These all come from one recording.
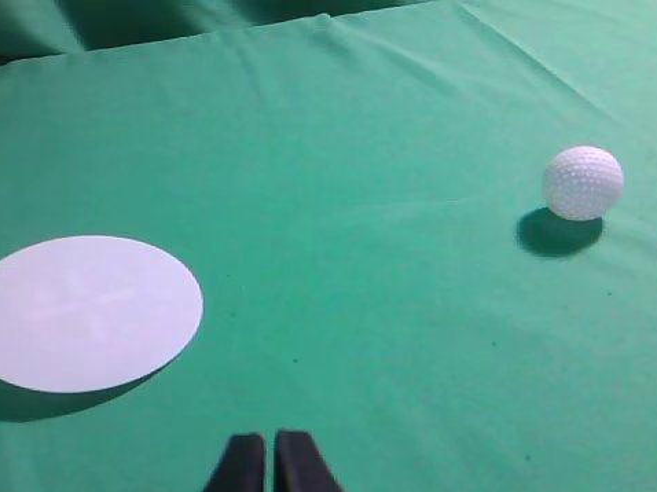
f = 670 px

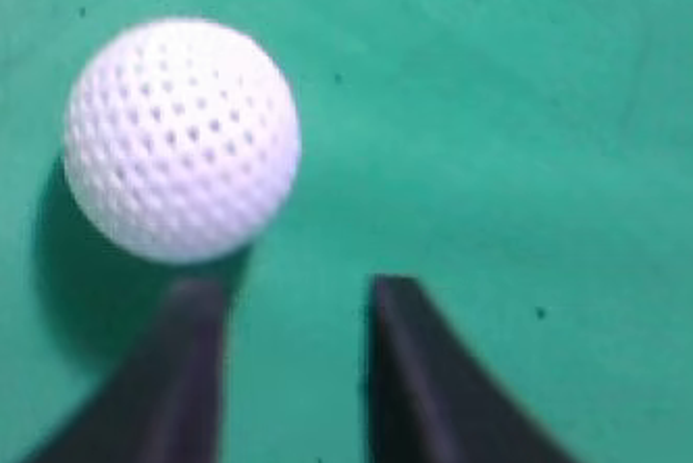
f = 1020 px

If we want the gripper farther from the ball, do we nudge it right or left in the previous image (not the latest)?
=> Left.
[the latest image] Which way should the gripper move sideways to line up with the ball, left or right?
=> Left.
